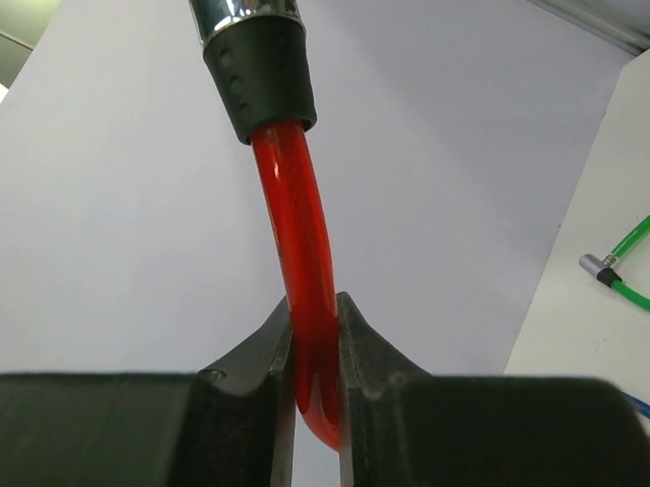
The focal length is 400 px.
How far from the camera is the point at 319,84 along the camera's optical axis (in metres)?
0.65

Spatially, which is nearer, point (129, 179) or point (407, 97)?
point (129, 179)

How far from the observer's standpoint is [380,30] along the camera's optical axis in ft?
2.19

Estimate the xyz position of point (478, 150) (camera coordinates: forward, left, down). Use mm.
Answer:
(667, -257, -167)

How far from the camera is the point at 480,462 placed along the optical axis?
0.03m

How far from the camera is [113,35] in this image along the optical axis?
62.2cm

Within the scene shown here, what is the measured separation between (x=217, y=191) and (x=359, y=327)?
555 millimetres

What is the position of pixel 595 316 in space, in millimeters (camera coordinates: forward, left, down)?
(504, -347, 87)

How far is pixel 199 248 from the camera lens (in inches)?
23.90

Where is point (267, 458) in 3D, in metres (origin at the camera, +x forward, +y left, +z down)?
(0.064, 0.010, 0.034)

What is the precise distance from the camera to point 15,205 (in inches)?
23.00

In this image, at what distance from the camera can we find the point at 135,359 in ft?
1.91

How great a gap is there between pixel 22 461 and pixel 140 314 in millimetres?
621

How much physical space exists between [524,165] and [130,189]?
0.65 meters

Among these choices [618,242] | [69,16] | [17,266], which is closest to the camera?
[618,242]

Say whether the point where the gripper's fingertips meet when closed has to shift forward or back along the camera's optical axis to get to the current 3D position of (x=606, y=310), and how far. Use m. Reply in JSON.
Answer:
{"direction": "forward", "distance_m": 0.341}

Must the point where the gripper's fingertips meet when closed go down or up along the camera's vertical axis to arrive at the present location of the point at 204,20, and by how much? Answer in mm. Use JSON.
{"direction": "up", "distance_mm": 68}

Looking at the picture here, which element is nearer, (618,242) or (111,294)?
(618,242)

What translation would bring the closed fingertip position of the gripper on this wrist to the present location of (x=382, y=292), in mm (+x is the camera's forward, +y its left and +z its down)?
(480, -91, 51)

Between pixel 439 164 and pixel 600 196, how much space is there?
0.25m

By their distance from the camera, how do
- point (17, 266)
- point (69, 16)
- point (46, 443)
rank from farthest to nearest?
point (69, 16), point (17, 266), point (46, 443)

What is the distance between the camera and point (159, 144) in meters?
0.61

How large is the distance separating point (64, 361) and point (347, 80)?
24.35 inches

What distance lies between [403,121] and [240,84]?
619mm

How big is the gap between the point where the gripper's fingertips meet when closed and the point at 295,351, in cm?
5.0

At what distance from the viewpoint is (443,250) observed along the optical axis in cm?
64.5
